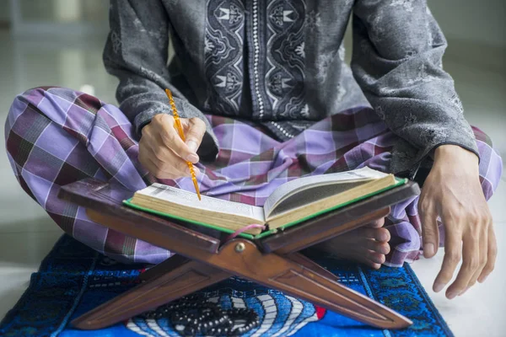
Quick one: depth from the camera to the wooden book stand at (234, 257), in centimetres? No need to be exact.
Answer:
The depth is 115 cm.
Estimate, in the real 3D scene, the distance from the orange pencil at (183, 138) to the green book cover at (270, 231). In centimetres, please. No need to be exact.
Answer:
~20 cm
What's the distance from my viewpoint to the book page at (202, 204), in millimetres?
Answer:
Maybe 1157 mm.
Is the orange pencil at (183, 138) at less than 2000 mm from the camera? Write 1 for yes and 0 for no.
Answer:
1
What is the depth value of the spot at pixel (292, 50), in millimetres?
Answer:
Roughly 1554 mm.
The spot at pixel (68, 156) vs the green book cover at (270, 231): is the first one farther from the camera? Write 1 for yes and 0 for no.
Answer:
1
